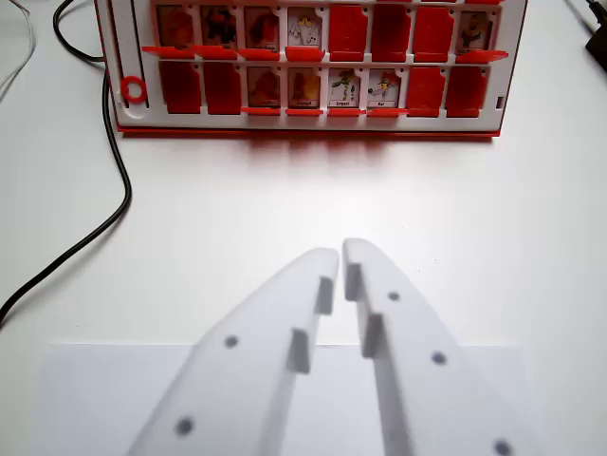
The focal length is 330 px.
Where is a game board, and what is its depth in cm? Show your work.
Pixel: (307, 122)
Opposite edges: (111, 68), (513, 68)
Span in pixels = 513 − 111 = 402 px
Physical span ≈ 30.2 cm
Distance from the camera = focal length × physical span / span in pixels = 330 × 30.2 / 402 = 24.8 cm
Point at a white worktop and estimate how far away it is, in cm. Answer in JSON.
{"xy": [285, 199], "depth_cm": 24.9}
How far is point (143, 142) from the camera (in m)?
0.27
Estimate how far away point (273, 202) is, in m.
0.25
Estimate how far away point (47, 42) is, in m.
0.31
